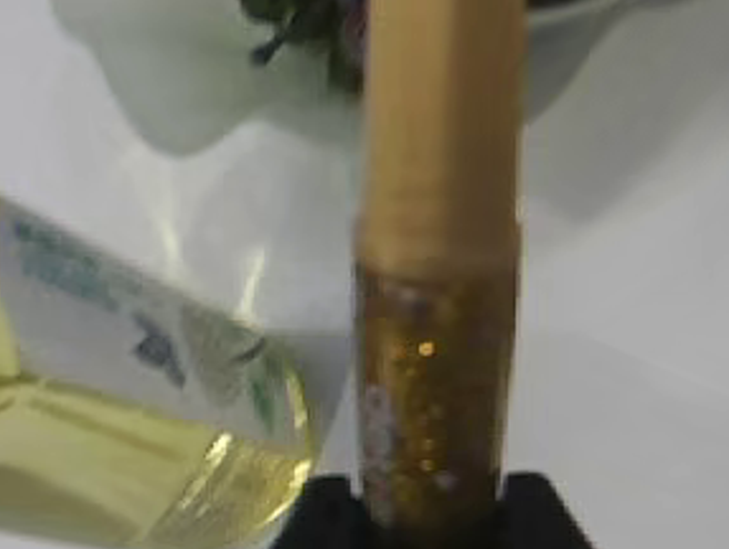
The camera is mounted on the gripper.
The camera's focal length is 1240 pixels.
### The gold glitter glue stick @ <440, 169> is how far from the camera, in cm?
9.2 cm

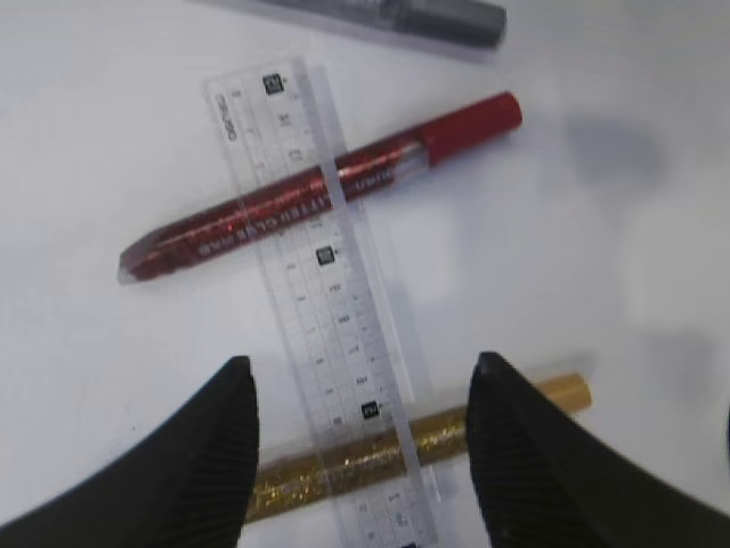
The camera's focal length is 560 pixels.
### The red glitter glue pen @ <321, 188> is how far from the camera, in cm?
16.7 cm

